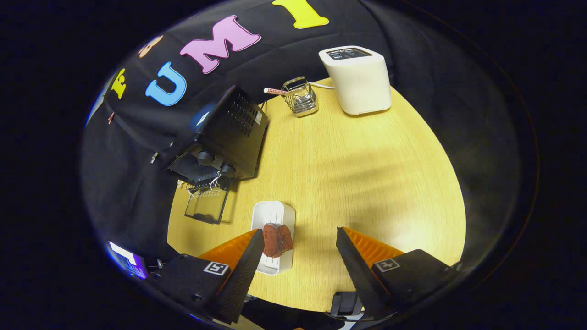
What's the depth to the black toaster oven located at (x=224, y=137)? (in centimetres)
That's 29.4 centimetres.
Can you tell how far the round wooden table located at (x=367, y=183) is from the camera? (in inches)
About 9.6 inches from the camera.
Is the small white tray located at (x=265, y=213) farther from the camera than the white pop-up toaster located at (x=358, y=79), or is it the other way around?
It would be the small white tray.
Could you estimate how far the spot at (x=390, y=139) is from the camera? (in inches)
10.0 inches, roughly.
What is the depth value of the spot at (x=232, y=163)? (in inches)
Roughly 12.2 inches from the viewpoint.
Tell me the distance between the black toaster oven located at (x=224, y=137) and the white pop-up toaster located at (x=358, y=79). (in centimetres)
Approximately 30.6 centimetres.
